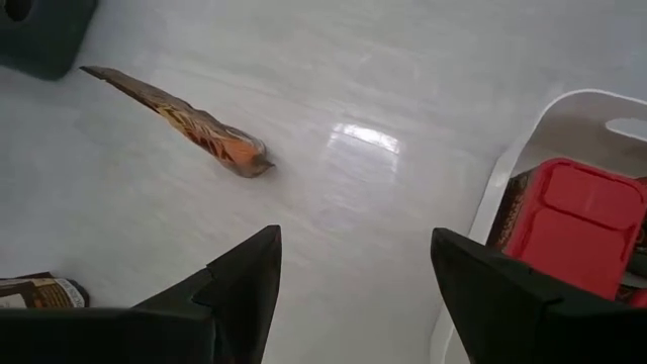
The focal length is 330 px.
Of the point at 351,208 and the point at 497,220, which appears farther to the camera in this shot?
the point at 351,208

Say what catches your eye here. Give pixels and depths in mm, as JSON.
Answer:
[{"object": "white tray", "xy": [572, 129], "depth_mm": 200}, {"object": "red box", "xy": [571, 211], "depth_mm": 154}, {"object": "packet", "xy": [202, 131], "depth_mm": 206}]

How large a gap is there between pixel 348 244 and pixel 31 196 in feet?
1.026

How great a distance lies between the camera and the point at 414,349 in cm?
23.3

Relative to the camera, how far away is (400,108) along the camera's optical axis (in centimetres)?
25.8

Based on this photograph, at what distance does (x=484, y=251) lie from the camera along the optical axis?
8.4 centimetres

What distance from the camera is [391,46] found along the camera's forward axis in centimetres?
26.7

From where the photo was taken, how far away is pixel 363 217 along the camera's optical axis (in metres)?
0.253

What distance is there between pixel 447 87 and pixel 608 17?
12.3 centimetres

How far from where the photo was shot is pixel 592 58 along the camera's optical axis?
0.774 feet

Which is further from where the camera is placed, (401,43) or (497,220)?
(401,43)

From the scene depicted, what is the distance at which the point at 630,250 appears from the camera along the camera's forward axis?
14.9cm

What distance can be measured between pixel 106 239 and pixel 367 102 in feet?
0.859

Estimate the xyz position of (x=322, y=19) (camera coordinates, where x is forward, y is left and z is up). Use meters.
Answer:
(0.282, 0.004, 0.142)

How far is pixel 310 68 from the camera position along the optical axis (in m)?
0.278

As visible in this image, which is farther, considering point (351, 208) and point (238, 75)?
point (238, 75)

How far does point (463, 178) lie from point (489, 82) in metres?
0.077

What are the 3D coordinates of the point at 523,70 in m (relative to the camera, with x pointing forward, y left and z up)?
(0.244, -0.148, 0.086)
